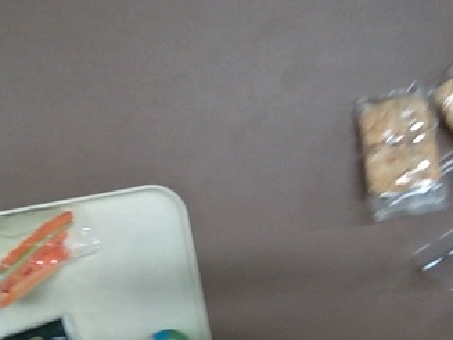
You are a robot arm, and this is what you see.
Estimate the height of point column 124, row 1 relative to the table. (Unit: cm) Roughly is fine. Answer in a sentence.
Its height is 0 centimetres.
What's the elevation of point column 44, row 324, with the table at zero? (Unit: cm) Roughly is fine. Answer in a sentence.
Its height is 2 centimetres.
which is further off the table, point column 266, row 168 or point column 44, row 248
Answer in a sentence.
It's point column 44, row 248.
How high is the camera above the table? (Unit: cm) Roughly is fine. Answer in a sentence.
It's 53 centimetres up.
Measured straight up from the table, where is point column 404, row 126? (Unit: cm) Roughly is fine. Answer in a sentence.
It's 3 centimetres up.
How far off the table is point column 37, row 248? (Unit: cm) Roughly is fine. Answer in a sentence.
It's 6 centimetres up.
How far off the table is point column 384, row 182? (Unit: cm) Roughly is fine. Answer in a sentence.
Its height is 4 centimetres.
